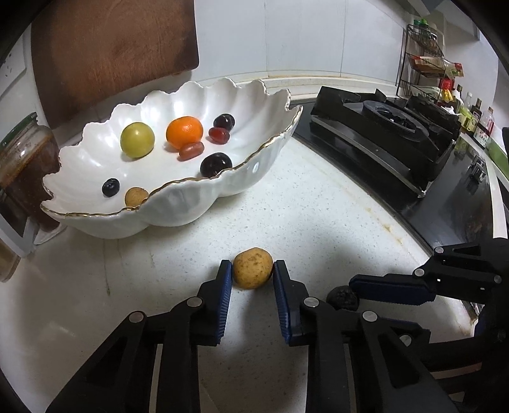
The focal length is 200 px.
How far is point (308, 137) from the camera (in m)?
0.242
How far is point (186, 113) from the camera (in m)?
0.267
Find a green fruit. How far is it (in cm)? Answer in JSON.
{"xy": [137, 144], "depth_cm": 19.9}
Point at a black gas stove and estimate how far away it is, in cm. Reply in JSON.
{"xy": [397, 139], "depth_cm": 16.3}
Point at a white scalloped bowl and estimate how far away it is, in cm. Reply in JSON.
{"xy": [254, 171], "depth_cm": 12.3}
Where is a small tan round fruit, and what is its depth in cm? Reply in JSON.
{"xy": [252, 268], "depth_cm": 10.8}
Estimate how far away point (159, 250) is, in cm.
14.4
